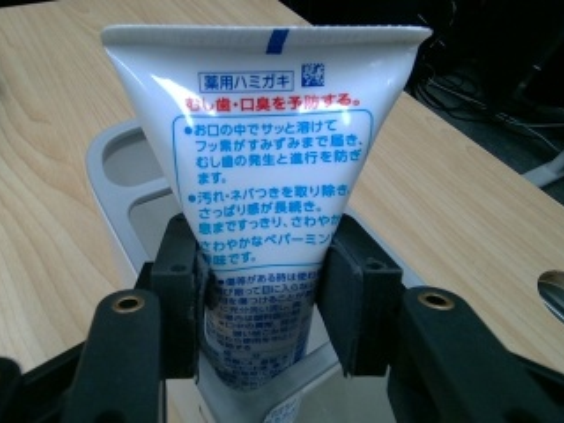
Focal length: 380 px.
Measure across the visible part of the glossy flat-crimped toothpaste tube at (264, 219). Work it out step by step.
Real size ≈ 7.9 cm
Edges: (263, 383), (266, 27)
Size in pixels = √((266 - 263)² + (383 - 27)²) = 356 px
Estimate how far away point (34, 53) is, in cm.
38.5
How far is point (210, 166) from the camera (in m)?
0.077
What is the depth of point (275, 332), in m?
0.089
